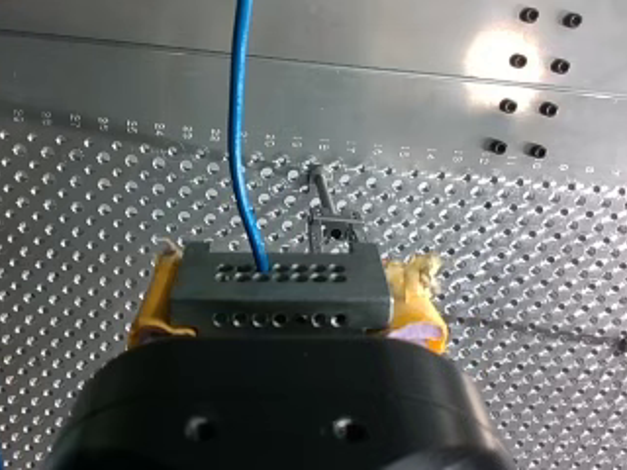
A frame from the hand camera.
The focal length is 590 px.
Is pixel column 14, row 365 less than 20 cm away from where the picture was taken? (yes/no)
No
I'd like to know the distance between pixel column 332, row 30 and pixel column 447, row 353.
About 28.0 cm
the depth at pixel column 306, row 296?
About 11.3 cm
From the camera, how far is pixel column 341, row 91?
About 42.0 cm
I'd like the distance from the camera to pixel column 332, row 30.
About 40.5 cm
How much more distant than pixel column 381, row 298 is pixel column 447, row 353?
About 39.3 cm
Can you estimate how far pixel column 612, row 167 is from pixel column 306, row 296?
About 41.4 cm
